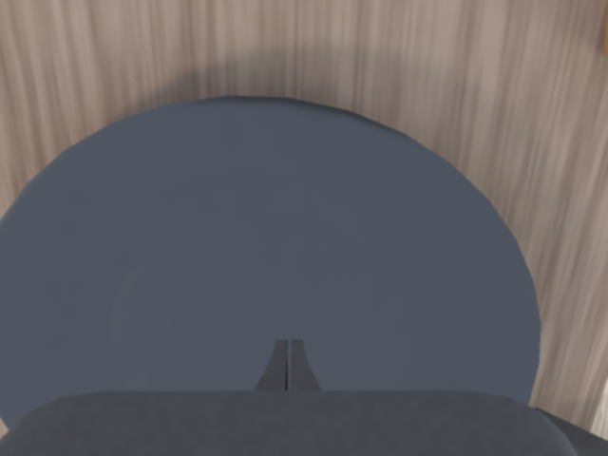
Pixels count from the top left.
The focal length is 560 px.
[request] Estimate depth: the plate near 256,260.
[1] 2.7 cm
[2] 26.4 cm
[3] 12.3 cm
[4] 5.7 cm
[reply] [2] 26.4 cm
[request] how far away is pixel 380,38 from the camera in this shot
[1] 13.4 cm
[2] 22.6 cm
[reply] [2] 22.6 cm
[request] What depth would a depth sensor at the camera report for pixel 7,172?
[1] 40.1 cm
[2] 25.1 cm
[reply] [2] 25.1 cm
